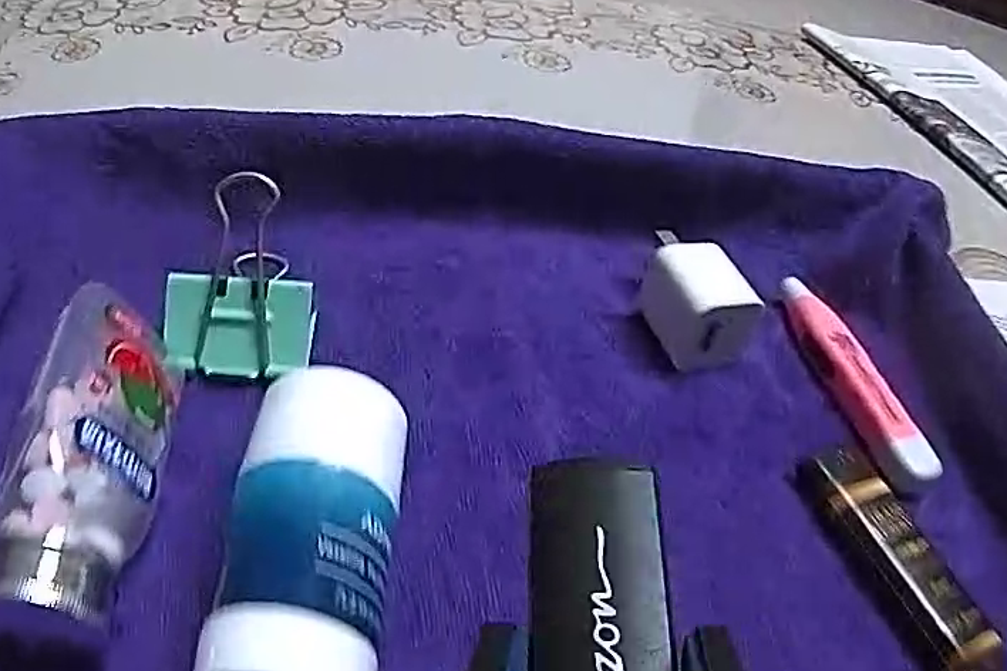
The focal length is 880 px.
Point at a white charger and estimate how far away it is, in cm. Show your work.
Pixel: (699, 304)
Opposite edges: (656, 250), (736, 357)
Size in pixels = √((736 − 656)² + (357 − 250)²) = 134 px
Actual size ≈ 4.0 cm
Distance = focal length × actual size / size in pixels = 880 × 4.0 / 134 = 26.3 cm
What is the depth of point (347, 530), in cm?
16.3
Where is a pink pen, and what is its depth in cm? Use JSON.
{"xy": [848, 374], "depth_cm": 26.7}
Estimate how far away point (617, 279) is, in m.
0.28
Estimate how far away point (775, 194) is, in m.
0.30
